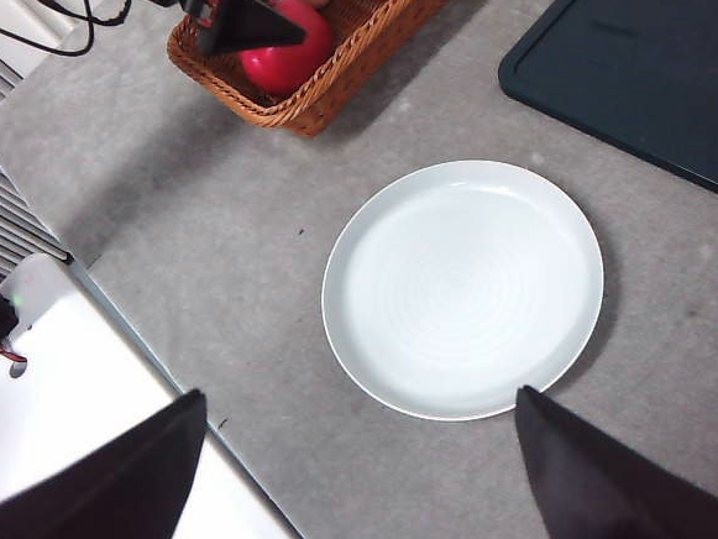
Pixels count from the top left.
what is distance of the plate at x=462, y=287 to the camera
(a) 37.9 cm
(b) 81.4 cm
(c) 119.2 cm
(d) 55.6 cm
a
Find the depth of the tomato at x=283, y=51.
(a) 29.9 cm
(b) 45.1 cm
b
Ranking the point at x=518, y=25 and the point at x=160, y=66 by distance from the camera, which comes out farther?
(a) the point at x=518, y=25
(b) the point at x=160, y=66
b
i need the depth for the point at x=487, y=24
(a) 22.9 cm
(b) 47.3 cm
b
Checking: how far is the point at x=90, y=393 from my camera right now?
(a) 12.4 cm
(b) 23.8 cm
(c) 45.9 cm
c
